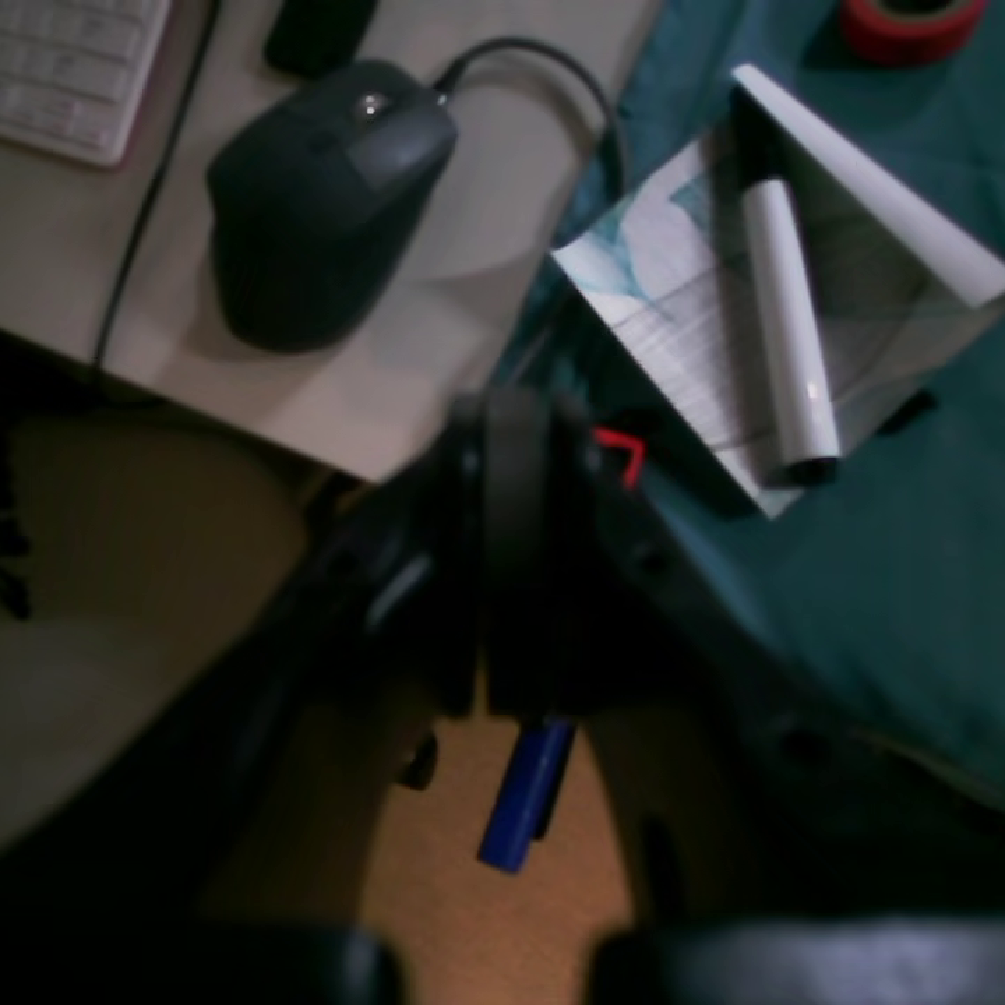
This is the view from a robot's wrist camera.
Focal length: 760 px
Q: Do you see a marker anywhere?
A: yep
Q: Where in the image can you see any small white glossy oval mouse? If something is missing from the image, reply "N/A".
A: N/A
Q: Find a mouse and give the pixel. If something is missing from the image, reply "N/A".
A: [324, 197]
